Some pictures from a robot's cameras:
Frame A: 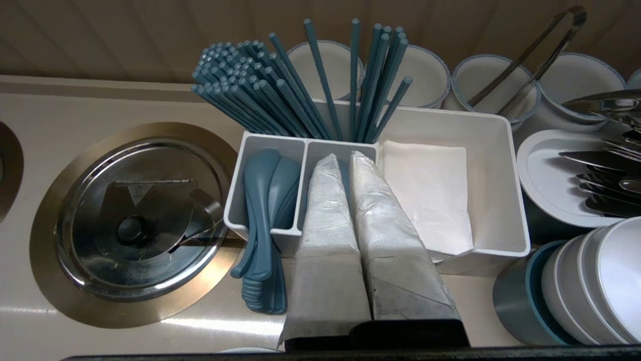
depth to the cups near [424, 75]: 41.1 cm
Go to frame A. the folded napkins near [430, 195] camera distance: 36.4 cm
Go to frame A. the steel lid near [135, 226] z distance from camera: 41.8 cm
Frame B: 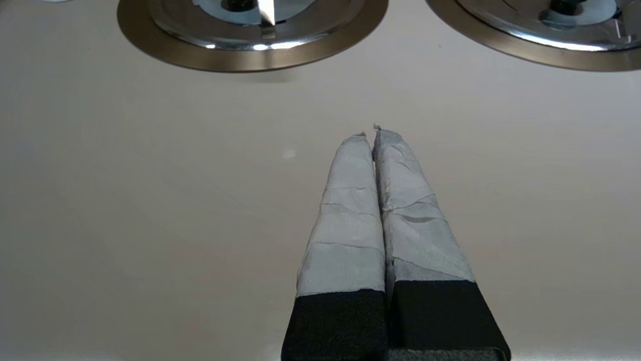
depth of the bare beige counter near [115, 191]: 30.8 cm
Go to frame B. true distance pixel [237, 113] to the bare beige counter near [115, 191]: 11.3 cm
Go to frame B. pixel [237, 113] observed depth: 35.8 cm
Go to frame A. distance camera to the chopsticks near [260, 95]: 27.4 cm
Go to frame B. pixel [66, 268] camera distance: 27.0 cm
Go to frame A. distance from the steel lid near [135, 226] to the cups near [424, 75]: 42.3 cm
